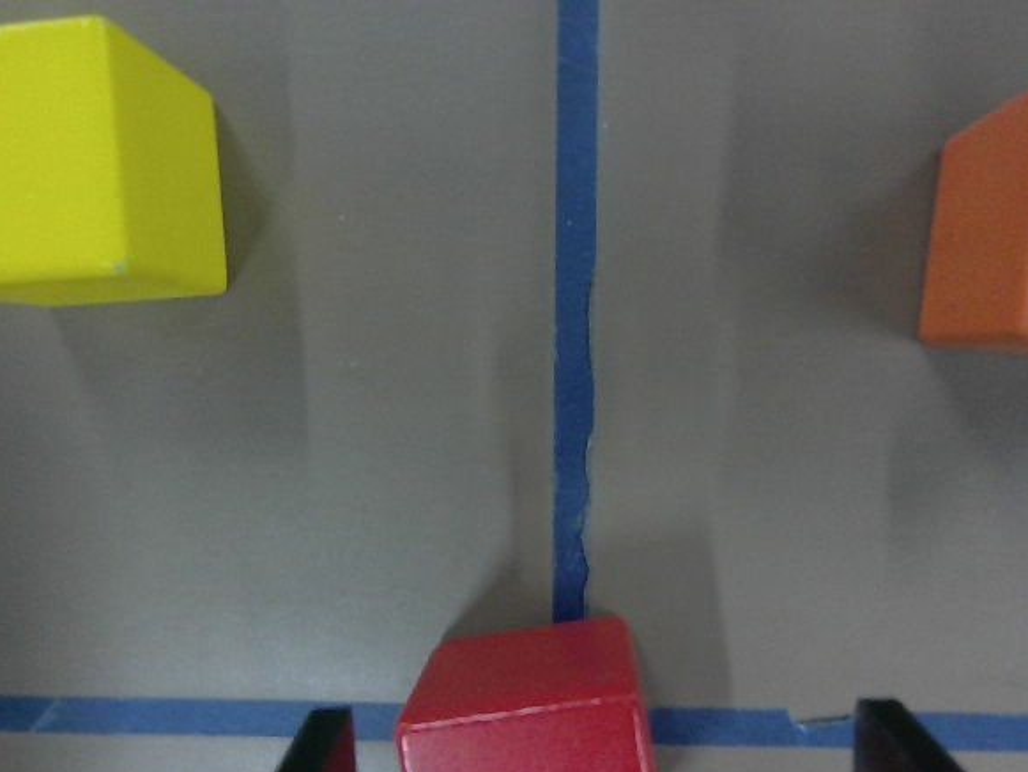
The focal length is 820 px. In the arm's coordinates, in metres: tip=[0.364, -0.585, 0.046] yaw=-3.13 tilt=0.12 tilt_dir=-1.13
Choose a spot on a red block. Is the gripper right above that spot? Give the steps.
Red block: pixel (524, 742)
Spot straight below the gripper: (598, 721)
Error right in the image ≈ -0.014 m
Error up in the image ≈ -0.004 m
Image right, in the arm's axes = (cos(yaw), sin(yaw)) = (cos(-3.13), sin(-3.13)) = (-1.000, -0.012)
Image up, in the arm's axes = (-sin(yaw), cos(yaw)) = (0.012, -1.000)
Move = error right × image right + error up × image up = -0.014 × (-1.000, -0.012) + (-0.004) × (0.012, -1.000) = (0.014, 0.004) m
New position = tip + move = (0.364, -0.585) + (0.014, 0.004) = (0.378, -0.581) m
Distance to move = √(0.014² + 0.004²) = 0.015 m
Lined up (within 0.02 m)? 0.015 < 0.02, so yes
